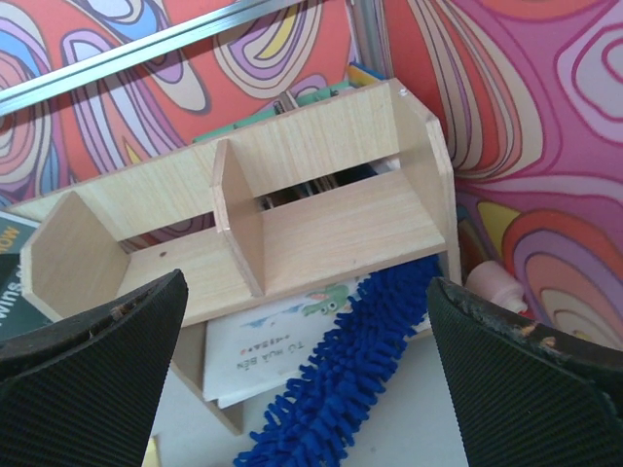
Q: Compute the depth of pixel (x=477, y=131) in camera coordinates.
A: 0.476 metres.
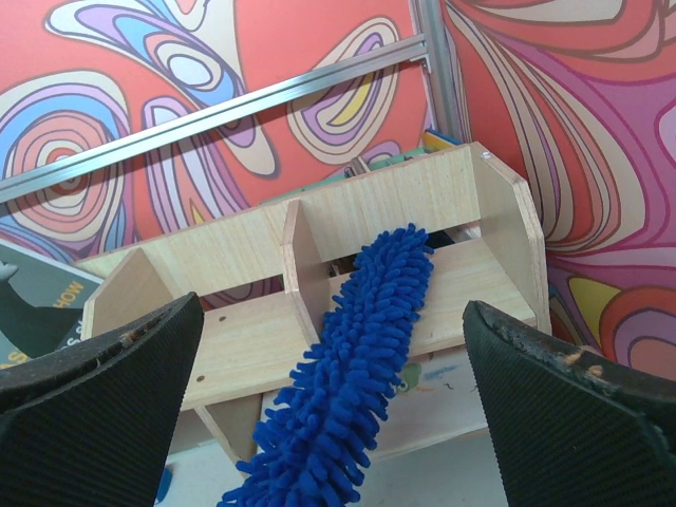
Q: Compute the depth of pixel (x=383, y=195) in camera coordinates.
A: 0.434 metres.
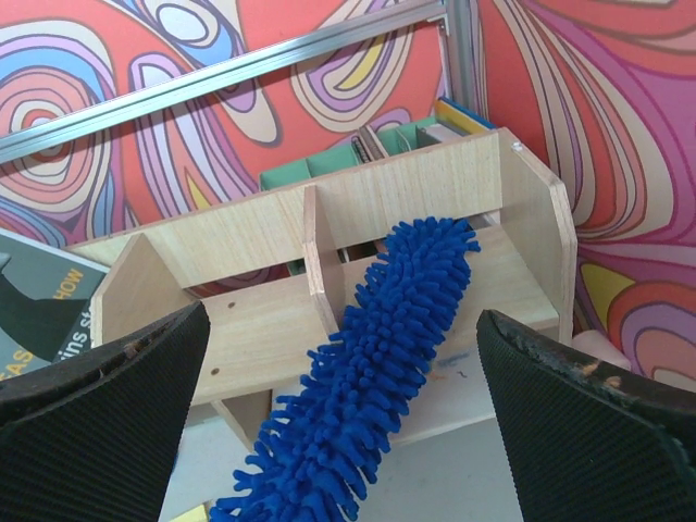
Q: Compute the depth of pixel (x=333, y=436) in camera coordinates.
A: 0.282 metres.
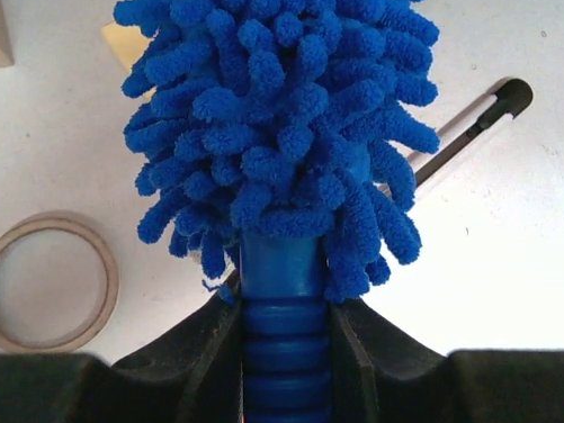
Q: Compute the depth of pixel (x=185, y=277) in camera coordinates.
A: 0.313 metres.
